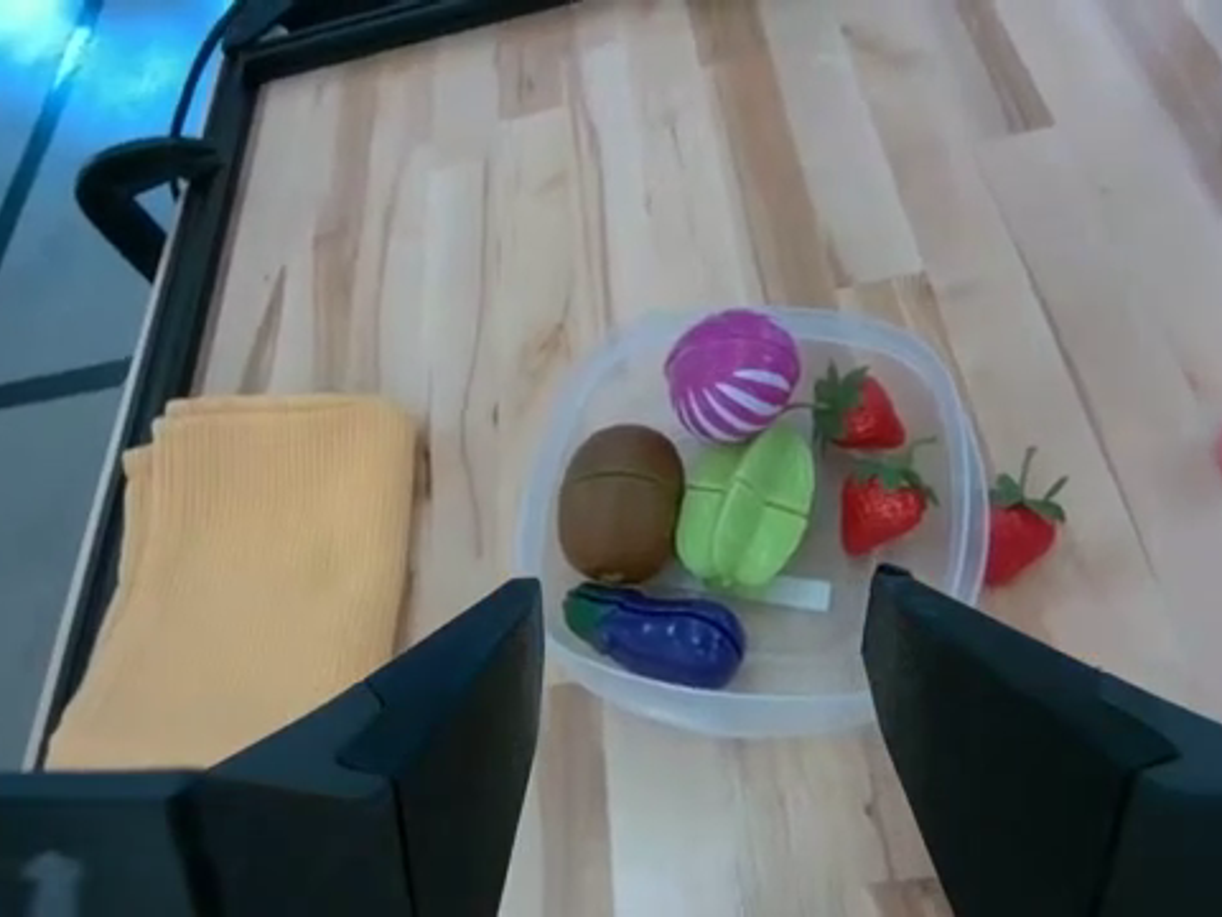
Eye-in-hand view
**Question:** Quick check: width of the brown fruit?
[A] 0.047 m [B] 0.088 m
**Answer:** A

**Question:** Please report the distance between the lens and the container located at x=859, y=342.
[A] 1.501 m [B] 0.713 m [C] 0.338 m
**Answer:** C

